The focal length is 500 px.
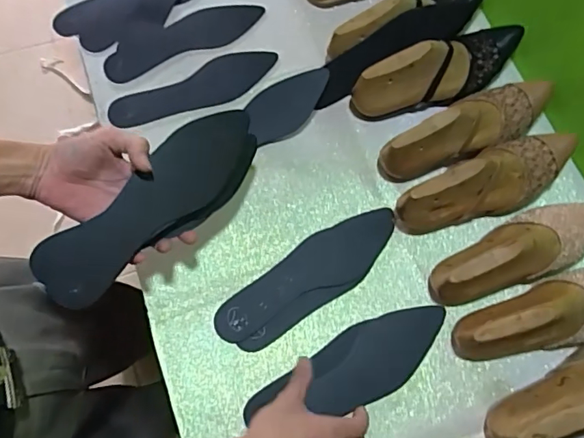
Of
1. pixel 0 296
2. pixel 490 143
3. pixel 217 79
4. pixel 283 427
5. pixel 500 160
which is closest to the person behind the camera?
pixel 283 427

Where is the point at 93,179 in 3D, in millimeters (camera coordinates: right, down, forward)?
(-210, -42, 527)

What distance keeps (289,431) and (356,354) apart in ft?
0.50

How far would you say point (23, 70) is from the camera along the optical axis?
5.524ft

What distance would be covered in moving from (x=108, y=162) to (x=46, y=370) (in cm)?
22.6

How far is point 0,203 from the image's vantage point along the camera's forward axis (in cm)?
154.0

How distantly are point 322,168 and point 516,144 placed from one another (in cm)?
26.4

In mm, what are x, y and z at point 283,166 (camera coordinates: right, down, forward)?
(-11, -74, 697)

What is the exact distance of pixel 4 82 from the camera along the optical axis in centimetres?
168.8

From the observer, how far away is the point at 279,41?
76.7cm

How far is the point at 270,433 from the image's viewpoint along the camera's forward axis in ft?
1.59

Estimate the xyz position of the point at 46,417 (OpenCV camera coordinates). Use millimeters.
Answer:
(-249, 202, 516)

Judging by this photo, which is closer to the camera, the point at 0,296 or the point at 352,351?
the point at 0,296

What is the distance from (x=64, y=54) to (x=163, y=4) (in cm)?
110.7

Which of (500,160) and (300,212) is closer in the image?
(500,160)

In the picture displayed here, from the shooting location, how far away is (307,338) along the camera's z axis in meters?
0.62

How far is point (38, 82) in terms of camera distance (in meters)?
1.69

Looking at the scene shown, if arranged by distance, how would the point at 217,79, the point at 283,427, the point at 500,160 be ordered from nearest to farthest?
the point at 283,427 → the point at 500,160 → the point at 217,79

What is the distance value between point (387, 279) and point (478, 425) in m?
0.20

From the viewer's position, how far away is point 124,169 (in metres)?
0.54

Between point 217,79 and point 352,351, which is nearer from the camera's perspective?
point 352,351

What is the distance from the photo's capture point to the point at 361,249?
655mm

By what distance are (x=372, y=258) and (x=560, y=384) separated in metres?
0.26
